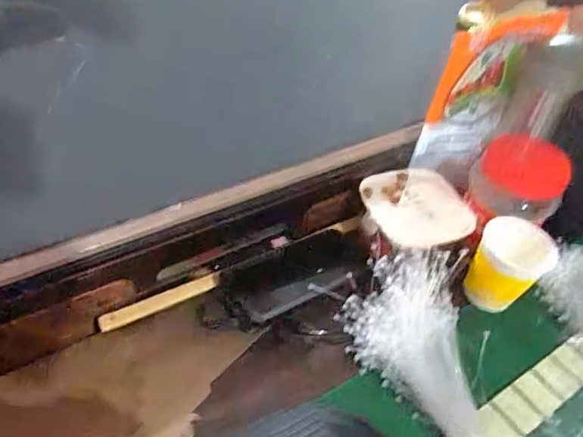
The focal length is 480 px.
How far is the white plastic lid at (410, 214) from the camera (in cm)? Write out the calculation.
Opposite edges: (366, 210), (473, 211)
True size ≈ 11.9 cm
Apparent size = √((473 − 366)² + (211 − 210)²) = 107 px
Depth = focal length × true size / apparent size = 480 × 11.9 / 107 = 53.4 cm
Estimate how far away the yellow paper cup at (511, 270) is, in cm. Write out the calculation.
Opposite edges: (527, 220), (491, 312)
True size ≈ 10.1 cm
Apparent size = √((527 − 491)² + (312 − 220)²) = 99 px
Depth = focal length × true size / apparent size = 480 × 10.1 / 99 = 49.0 cm
